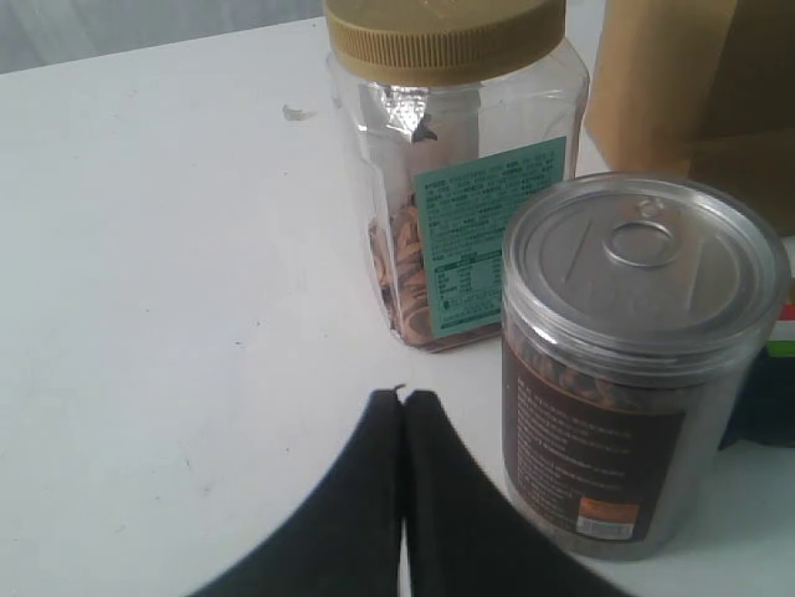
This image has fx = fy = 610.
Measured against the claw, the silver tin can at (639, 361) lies right.
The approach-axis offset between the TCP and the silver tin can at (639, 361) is 0.035 metres.
